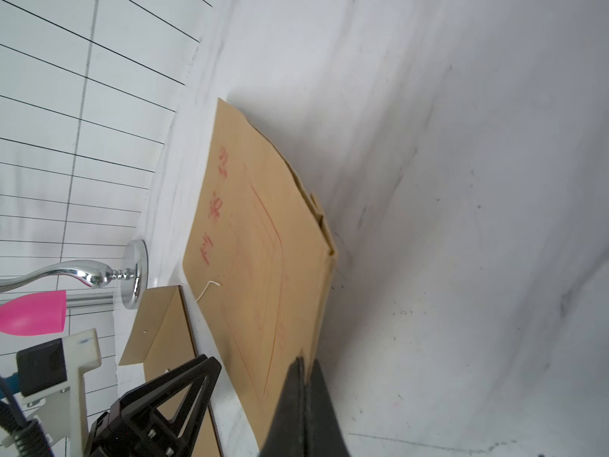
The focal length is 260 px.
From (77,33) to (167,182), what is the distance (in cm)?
23.2

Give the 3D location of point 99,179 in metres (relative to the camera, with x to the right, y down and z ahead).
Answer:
(-0.445, -0.098, 0.556)

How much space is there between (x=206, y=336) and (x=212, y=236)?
124 millimetres

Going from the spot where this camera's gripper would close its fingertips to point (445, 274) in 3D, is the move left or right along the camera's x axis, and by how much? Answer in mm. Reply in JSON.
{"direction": "right", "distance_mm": 77}

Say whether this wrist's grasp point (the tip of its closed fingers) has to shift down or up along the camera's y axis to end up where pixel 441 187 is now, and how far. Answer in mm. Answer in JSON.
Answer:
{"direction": "up", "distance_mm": 73}

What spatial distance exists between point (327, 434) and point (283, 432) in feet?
0.035

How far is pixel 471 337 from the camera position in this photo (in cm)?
13.0

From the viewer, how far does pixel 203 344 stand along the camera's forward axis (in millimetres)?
343

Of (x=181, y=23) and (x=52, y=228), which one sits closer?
(x=181, y=23)

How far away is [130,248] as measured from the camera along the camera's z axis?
59.6cm

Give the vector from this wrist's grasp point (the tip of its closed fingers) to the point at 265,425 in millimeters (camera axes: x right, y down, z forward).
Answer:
(-35, 113, 132)

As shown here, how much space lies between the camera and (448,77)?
0.146 meters

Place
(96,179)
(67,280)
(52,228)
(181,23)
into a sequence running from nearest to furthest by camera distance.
(181,23) < (96,179) < (52,228) < (67,280)

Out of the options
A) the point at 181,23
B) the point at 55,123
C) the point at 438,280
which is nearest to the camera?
the point at 438,280

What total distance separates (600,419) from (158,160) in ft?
2.158

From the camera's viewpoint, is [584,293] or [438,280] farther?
[438,280]

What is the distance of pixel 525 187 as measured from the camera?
11.9cm

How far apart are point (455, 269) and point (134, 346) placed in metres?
0.535

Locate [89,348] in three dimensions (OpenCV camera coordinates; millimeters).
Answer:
(-173, 90, 206)

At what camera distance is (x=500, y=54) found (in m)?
0.130

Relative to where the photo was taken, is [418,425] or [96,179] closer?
[418,425]

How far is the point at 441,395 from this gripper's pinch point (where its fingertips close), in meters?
0.091

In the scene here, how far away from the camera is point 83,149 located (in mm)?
498

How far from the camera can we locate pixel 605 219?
101 millimetres

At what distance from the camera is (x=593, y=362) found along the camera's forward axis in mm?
101

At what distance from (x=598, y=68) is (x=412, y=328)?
0.452 feet

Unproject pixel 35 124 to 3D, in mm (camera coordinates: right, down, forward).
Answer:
(-464, -167, 441)
